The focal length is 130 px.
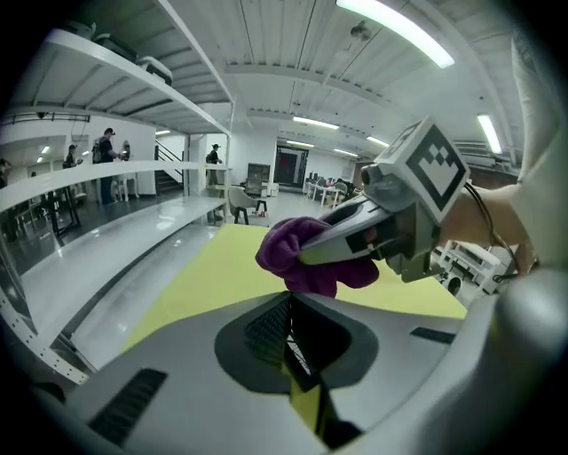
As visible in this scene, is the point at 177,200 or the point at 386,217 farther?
the point at 177,200

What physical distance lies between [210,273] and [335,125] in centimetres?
402.9

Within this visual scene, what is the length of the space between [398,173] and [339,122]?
4.562 metres

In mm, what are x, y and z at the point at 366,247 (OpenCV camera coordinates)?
(76, 19, 111)

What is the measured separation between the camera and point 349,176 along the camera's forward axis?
17.470ft

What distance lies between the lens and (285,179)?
5.468 metres

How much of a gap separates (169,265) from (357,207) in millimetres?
1487

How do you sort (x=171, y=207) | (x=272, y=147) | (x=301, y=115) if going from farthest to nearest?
1. (x=272, y=147)
2. (x=301, y=115)
3. (x=171, y=207)

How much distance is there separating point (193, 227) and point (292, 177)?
457.7cm

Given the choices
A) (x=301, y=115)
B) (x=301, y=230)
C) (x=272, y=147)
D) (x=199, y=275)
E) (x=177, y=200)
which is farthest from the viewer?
(x=272, y=147)

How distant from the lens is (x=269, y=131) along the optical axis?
13.962 ft

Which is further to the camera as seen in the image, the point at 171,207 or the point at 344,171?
the point at 344,171

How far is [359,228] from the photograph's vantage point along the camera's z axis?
0.353 feet

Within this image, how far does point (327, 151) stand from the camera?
489.6 cm

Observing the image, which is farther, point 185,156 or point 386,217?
point 185,156

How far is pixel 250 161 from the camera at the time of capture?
4616 mm

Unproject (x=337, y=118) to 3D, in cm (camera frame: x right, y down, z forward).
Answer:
(148.4, -302.9, 299.1)

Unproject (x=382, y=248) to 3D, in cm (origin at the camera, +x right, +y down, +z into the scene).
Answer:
(10.9, 2.4, 12.8)

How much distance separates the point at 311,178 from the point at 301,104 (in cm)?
292.3

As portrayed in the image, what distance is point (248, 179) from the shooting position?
15.405ft

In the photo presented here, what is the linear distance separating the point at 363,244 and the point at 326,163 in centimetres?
585.3

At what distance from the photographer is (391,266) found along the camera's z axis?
0.130 meters

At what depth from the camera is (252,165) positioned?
460.6cm
